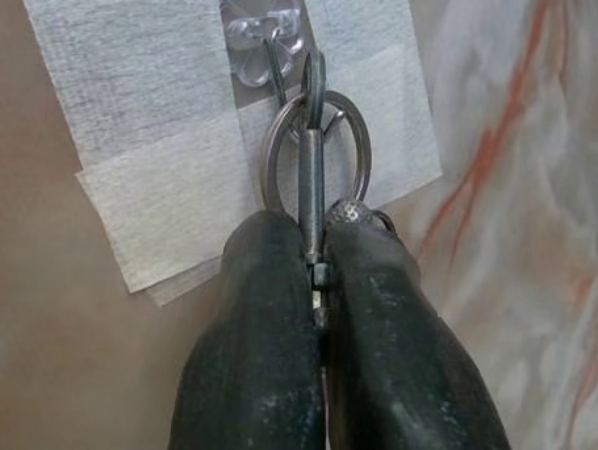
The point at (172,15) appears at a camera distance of 3.8in.
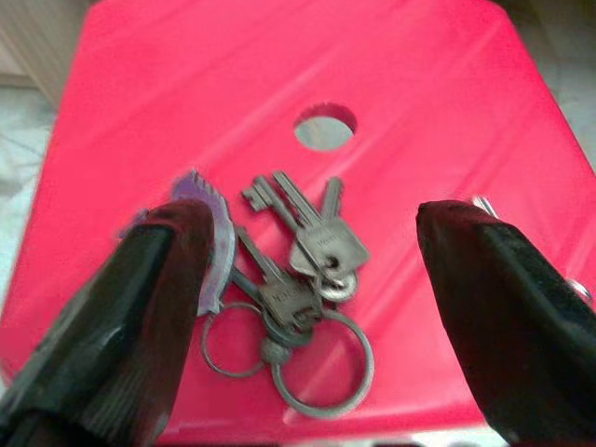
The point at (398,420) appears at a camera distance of 4.7in.
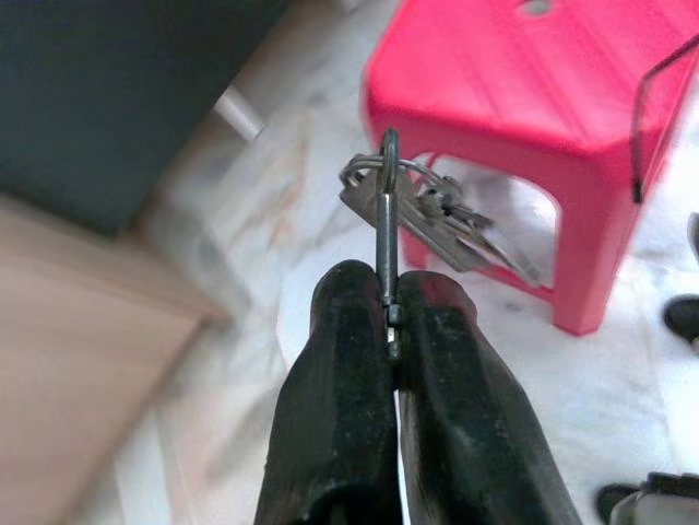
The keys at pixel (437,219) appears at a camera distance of 4.7in.
